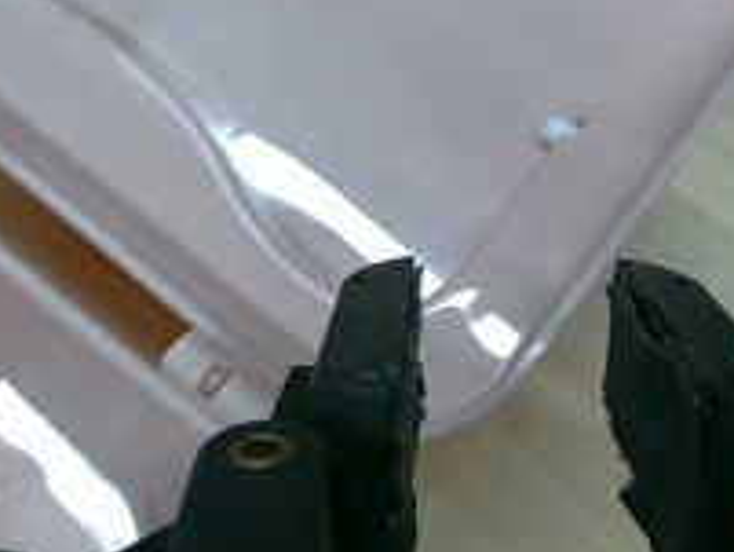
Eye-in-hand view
Out of pixel (71, 235) and pixel (341, 20), the one further from the camera is pixel (341, 20).
In the real scene, pixel (597, 506) and pixel (334, 228) are separated by 5.2 in, point to point.
The distance from pixel (341, 20) to pixel (491, 539) is 6.0 in.
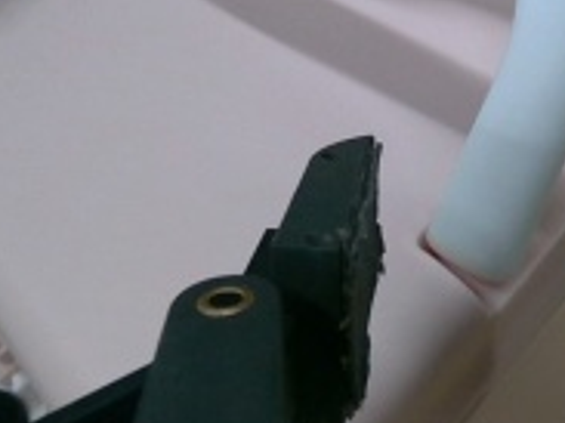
Out of pixel (288, 242) and pixel (29, 63), the one further from the camera is pixel (29, 63).
In the real scene, pixel (211, 20) and pixel (544, 220) are separated by 4.6 in, point to point.
The distance from pixel (217, 233) to pixel (192, 7) is 3.4 in.
